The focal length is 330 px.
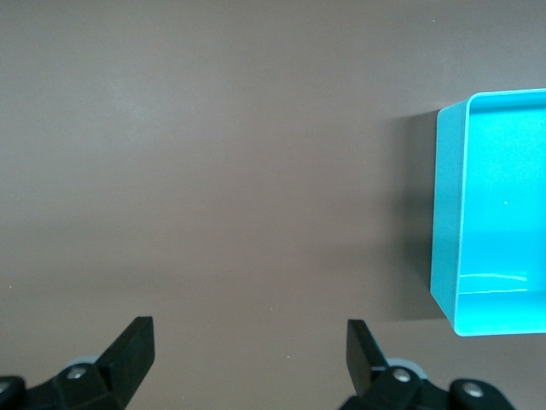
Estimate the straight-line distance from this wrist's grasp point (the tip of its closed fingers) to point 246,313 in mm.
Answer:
420

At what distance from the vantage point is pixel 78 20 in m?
0.482

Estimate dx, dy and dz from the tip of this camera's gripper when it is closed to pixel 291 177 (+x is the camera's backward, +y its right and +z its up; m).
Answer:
(-0.353, 0.036, 0.105)

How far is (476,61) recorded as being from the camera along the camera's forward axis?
0.476 metres

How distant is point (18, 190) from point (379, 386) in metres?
0.631

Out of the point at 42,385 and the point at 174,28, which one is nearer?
the point at 42,385

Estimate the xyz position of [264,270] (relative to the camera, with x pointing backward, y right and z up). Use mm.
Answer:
(-547, -17, -106)

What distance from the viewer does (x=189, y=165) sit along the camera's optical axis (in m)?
0.518

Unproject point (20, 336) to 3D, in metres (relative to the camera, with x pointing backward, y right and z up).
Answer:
(-0.586, -0.455, -0.234)

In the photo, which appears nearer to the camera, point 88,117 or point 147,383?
point 88,117

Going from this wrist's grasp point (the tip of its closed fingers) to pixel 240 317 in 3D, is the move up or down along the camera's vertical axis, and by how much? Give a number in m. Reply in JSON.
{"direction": "down", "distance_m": 0.130}

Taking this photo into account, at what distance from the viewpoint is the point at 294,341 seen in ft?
1.872

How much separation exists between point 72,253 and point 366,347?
0.572 m

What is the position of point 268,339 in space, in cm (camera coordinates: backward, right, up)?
(-57.1, -1.2, -23.1)

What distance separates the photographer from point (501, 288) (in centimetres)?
53.7

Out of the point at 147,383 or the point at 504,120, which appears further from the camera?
the point at 147,383

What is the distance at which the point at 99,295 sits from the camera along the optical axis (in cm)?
56.6

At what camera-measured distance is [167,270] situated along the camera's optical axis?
0.552 meters

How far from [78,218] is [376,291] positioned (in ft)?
1.670

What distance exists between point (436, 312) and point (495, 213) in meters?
0.186

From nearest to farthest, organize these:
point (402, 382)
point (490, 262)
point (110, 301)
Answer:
point (402, 382) < point (490, 262) < point (110, 301)

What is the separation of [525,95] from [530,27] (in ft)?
0.459

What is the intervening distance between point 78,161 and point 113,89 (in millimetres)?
128

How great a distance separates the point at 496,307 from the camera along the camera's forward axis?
49.4 centimetres

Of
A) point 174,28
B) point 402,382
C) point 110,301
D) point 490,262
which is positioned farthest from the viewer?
point 110,301

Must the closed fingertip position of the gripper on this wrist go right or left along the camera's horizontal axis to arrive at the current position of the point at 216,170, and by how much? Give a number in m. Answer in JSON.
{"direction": "left", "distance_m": 0.081}

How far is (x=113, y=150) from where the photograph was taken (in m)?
0.517
